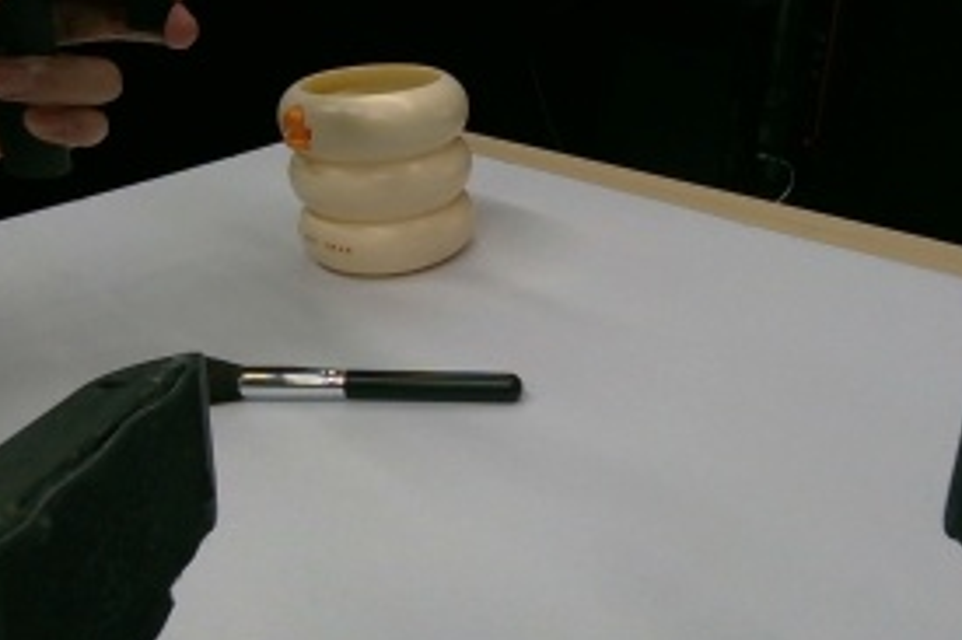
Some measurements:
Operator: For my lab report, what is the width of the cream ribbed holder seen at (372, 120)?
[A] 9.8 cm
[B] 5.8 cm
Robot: A
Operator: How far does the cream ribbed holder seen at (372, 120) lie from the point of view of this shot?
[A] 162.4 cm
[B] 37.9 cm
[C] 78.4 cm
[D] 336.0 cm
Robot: B
